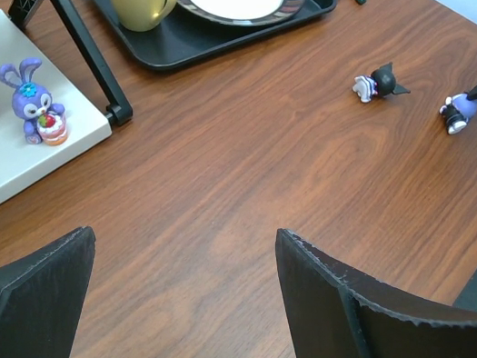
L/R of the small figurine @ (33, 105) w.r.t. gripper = left
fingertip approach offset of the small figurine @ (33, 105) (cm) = 18.6
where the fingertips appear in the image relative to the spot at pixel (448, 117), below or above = below
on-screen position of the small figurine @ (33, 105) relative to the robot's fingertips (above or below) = above
